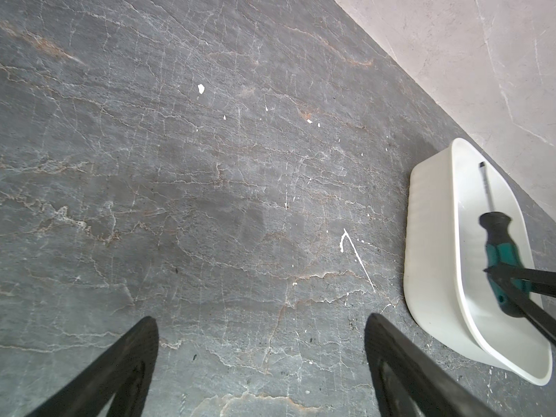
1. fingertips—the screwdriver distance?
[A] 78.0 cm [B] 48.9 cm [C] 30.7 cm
C
